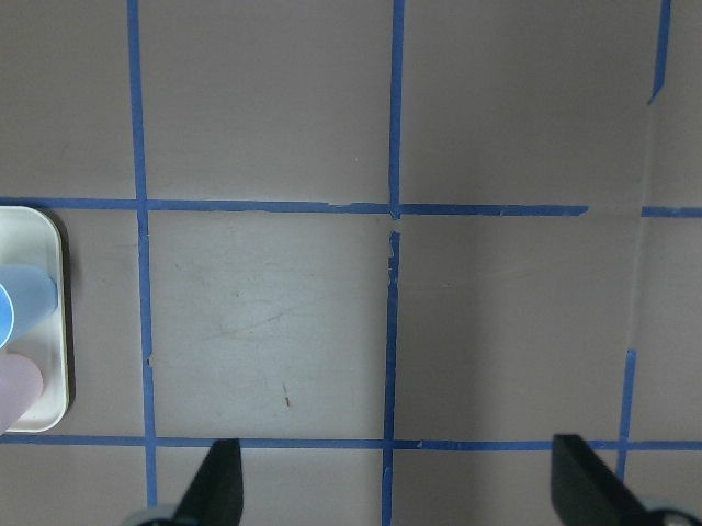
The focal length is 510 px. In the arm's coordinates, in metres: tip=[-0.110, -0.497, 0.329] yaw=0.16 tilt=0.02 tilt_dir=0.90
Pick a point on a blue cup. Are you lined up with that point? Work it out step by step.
Blue cup: at (22, 308)
Spot straight below the gripper: (363, 290)
Gap right in the image ≈ -0.291 m
Gap up in the image ≈ 0.001 m
Image right, in the arm's axes = (cos(yaw), sin(yaw)) = (cos(0.16), sin(0.16)) = (0.987, 0.159)
Image up, in the arm's axes = (-sin(yaw), cos(yaw)) = (-0.159, 0.987)
Move = gap right × image right + gap up × image up = -0.291 × (0.987, 0.159) + 0.001 × (-0.159, 0.987) = (-0.287, -0.045) m
Target = tip + move = (-0.110, -0.497) + (-0.287, -0.045) = (-0.397, -0.542) m
Length of the move = √((-0.287)² + (-0.045)²) = 0.291 m
Lined up (within 0.02 m)? 0.291 ≥ 0.02, so no
